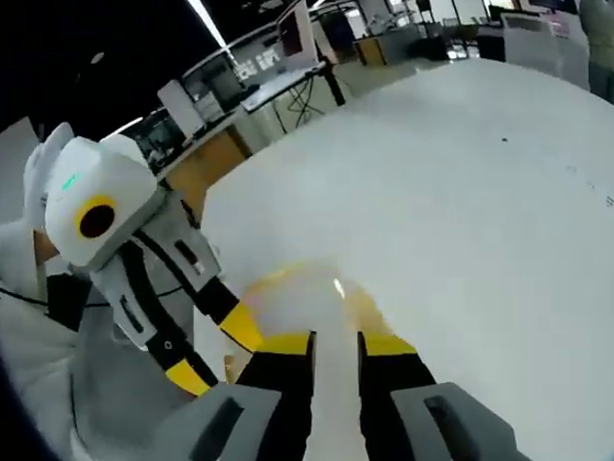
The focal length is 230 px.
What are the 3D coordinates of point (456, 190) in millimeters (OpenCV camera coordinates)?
(189, -52, 249)

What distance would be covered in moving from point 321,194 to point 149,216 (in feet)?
0.918

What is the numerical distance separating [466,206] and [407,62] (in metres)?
4.362

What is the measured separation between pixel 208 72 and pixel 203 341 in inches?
154.29

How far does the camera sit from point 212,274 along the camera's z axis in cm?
13.4

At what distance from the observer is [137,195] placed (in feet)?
0.326

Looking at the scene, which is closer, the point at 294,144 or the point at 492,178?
the point at 492,178

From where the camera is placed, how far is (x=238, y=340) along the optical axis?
0.130 m

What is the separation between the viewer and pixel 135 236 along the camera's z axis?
0.120 m

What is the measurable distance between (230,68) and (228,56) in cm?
22.8

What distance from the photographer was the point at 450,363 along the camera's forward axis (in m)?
0.141

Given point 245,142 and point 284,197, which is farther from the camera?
point 245,142

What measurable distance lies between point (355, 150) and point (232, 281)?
1.034 ft

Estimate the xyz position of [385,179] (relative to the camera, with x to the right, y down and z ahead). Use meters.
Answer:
(0.115, -0.076, 0.324)

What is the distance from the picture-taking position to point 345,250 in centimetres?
27.3

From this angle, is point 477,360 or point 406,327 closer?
point 477,360

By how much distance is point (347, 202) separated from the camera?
12.93 inches

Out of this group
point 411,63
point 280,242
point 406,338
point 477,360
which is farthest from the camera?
point 411,63

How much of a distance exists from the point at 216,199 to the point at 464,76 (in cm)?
82.7

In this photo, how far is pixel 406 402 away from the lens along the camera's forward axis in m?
0.051

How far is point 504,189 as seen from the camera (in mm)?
210

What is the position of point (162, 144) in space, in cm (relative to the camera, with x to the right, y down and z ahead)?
(-236.5, -136.2, 304.6)

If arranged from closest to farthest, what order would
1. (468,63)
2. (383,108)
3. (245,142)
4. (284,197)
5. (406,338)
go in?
(406,338) → (284,197) → (383,108) → (468,63) → (245,142)
